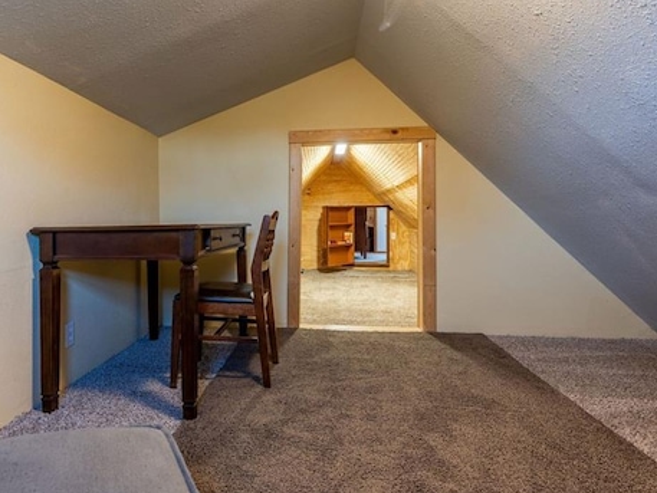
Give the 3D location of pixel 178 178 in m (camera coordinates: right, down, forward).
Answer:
(-1.12, -0.51, 2.71)

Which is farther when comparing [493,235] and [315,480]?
[493,235]

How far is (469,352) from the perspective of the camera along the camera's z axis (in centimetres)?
209

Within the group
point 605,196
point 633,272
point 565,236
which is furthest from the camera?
point 565,236

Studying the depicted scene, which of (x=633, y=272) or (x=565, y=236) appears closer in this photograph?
(x=633, y=272)

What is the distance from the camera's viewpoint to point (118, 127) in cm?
215

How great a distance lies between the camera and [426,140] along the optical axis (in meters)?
2.51

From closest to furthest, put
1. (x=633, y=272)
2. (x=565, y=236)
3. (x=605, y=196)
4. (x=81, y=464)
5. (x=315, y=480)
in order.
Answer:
(x=81, y=464)
(x=315, y=480)
(x=605, y=196)
(x=633, y=272)
(x=565, y=236)

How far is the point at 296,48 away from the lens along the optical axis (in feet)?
7.03

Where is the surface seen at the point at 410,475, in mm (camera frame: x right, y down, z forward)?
(248, 680, 1050)

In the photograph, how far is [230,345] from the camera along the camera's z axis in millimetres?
2228

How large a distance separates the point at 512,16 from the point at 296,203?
1749 millimetres

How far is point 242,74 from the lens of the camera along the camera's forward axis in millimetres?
2180

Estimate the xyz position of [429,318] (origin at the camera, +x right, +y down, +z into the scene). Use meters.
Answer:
(0.73, 0.51, 2.50)

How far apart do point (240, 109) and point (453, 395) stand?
2.36 metres

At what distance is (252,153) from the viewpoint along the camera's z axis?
2667 millimetres

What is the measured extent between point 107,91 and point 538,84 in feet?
6.50

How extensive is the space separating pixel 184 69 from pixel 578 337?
116 inches

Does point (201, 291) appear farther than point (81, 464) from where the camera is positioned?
Yes

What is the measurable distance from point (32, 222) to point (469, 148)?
2332 mm

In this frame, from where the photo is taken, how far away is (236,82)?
2.26m

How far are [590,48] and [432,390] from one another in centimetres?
142

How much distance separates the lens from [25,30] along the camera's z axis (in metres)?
1.26
